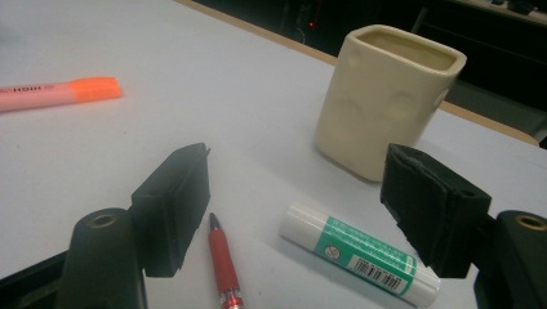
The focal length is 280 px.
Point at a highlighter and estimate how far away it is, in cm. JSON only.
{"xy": [25, 97], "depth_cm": 24.1}
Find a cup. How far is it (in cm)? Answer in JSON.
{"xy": [397, 68], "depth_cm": 18.9}
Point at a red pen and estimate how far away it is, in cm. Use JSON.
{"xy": [225, 271], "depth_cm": 15.7}
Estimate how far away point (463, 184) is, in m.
0.072
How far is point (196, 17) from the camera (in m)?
0.518
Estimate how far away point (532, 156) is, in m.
0.336
